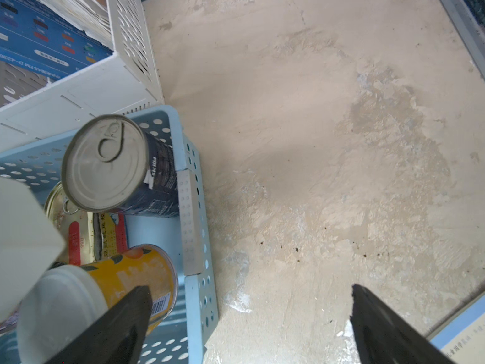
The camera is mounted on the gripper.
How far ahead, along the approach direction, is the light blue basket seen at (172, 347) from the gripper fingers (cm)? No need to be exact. Approx. 5 cm.
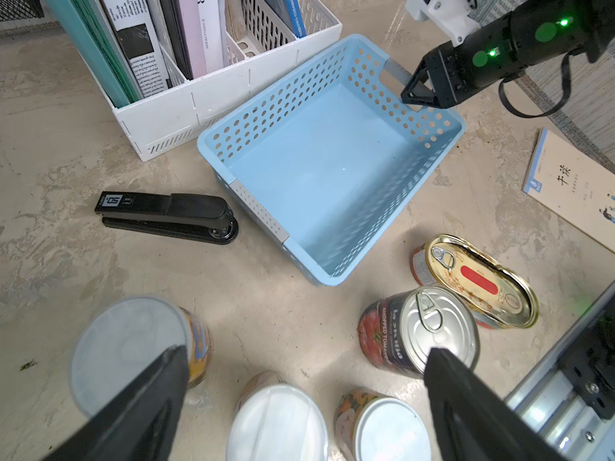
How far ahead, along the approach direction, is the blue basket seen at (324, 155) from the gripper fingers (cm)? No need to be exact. Approx. 34 cm.
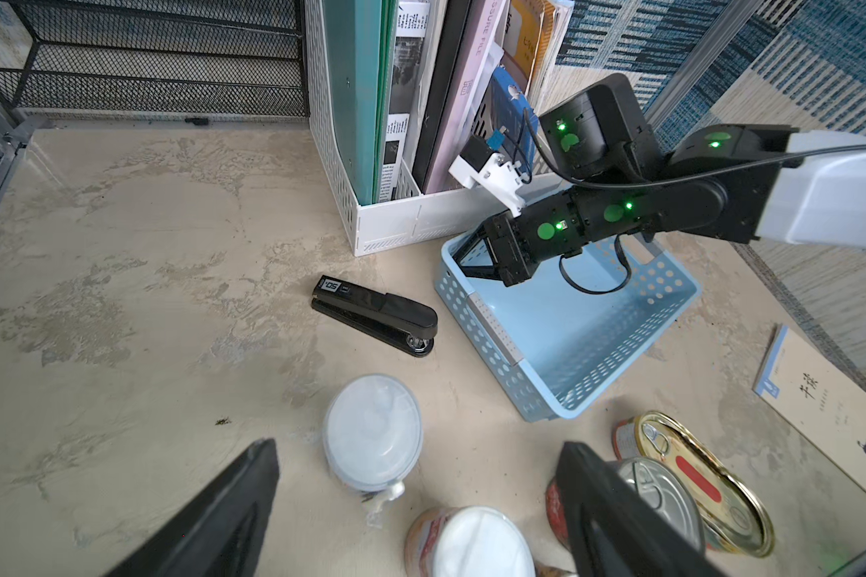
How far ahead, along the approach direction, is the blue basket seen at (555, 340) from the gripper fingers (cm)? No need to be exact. Approx. 29 cm.
